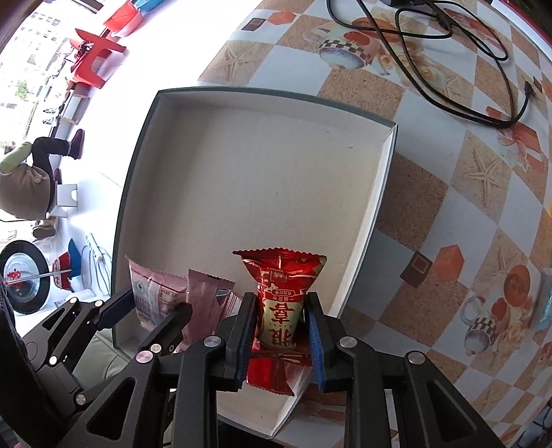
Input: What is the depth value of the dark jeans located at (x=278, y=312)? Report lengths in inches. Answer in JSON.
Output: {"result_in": null}
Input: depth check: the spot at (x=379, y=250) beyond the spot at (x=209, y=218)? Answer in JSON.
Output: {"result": false}
